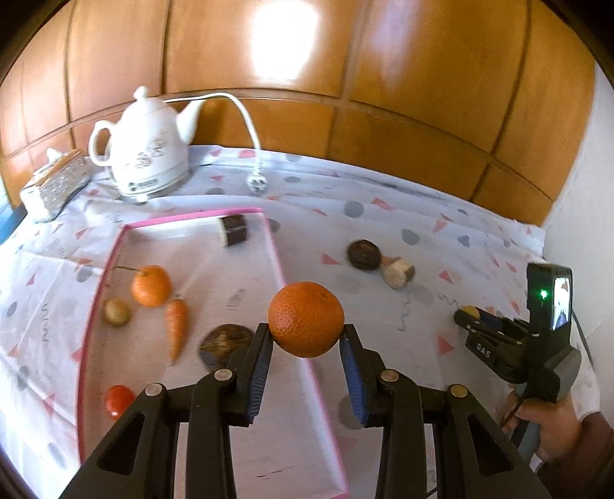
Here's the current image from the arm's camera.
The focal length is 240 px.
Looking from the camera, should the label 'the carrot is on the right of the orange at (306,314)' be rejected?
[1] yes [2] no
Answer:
[1]
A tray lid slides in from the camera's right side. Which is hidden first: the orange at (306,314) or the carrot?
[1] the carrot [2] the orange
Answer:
[2]
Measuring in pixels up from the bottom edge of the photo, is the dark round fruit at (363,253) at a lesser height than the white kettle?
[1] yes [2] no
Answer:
[1]
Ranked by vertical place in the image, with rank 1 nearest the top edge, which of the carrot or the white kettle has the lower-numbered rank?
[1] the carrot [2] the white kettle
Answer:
[2]
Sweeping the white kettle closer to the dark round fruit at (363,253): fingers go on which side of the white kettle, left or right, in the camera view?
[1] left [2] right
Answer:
[1]
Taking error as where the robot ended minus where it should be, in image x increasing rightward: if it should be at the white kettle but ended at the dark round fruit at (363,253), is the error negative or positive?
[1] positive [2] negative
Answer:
[1]
